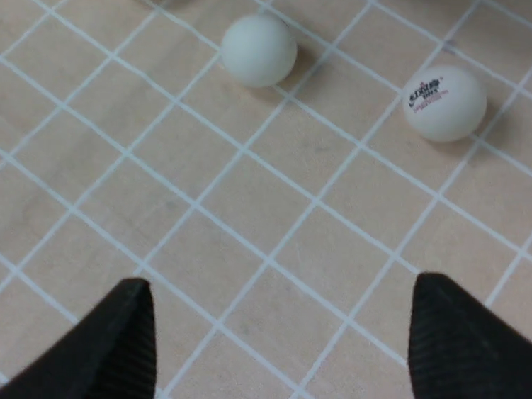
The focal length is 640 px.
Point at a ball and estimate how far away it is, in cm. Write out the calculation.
Position in the image: (443, 98)
Edges: (416, 75), (472, 131)
Size in the image = √((472 - 416)² + (131 - 75)²) = 79 px
Physical size ≈ 3.9 cm
Distance = focal length × physical size / size in the image = 640 × 3.9 / 79 = 31.6 cm
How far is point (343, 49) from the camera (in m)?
0.363
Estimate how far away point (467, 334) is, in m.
0.091
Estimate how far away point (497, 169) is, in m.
0.334
